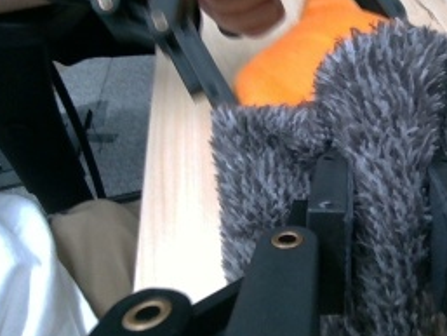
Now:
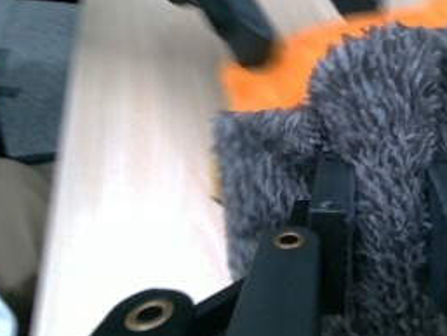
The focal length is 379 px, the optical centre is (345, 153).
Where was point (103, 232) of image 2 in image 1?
[180, 264]
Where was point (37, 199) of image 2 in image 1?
[127, 234]
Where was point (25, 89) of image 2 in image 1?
[120, 134]
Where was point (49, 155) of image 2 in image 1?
[139, 192]
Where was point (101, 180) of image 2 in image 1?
[176, 214]
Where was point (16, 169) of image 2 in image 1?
[111, 208]
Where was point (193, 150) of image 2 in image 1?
hidden
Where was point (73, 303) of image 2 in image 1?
hidden
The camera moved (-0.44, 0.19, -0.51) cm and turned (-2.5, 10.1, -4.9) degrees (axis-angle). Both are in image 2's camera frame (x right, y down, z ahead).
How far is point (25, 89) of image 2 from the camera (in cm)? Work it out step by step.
In image 1: (120, 134)
Lens distortion: small
With the camera's turn undone = (120, 134) rotated by (2.5, -10.1, 4.9) degrees = (20, 89)
Shift in x = 20 - 25 = -5 px, too small to triangulate
Depth by eye ≈ 111.1 cm
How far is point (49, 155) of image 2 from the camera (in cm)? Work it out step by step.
In image 1: (139, 192)
Lens distortion: small
With the camera's turn undone = (139, 192) rotated by (2.5, -10.1, 4.9) degrees = (41, 156)
Shift in x = 41 - 49 = -8 px, too small to triangulate
Depth by eye ≈ 38.2 cm
